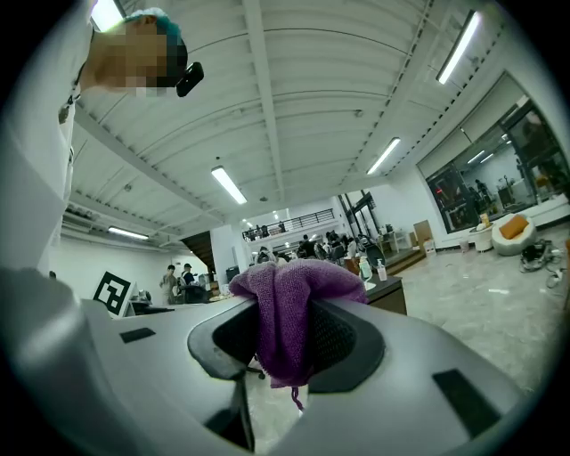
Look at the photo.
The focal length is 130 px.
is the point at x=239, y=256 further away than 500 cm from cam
No.
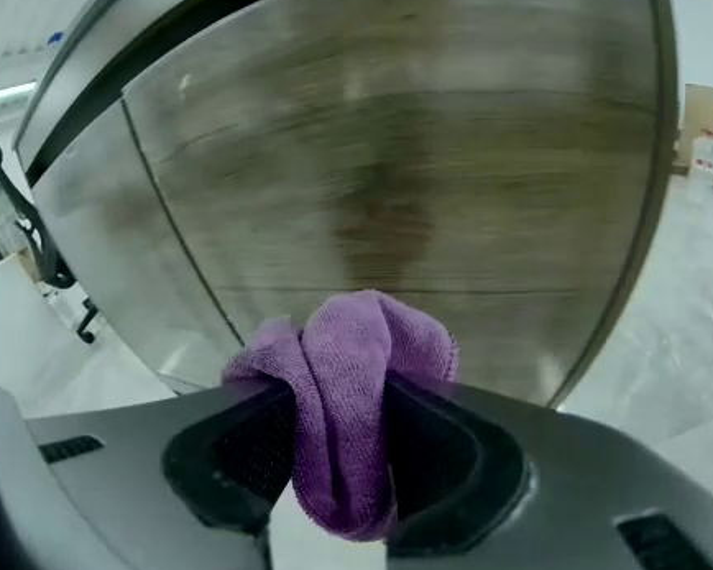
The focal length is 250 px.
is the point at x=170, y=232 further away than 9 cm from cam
Yes.
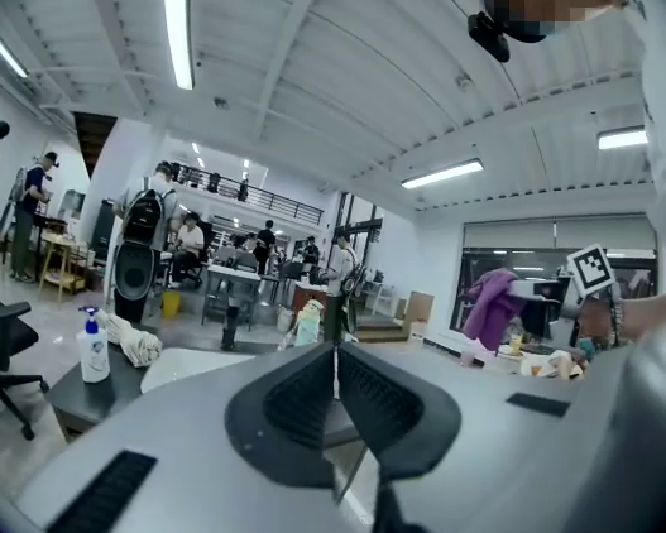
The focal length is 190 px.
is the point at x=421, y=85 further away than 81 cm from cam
Yes.
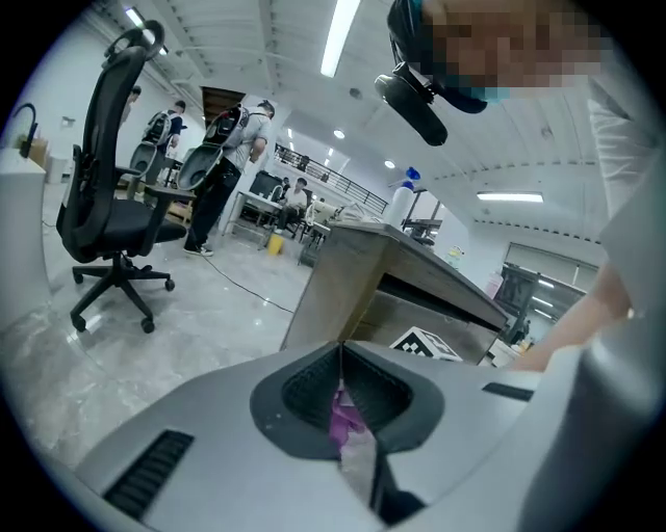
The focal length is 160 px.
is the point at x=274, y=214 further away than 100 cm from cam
Yes.
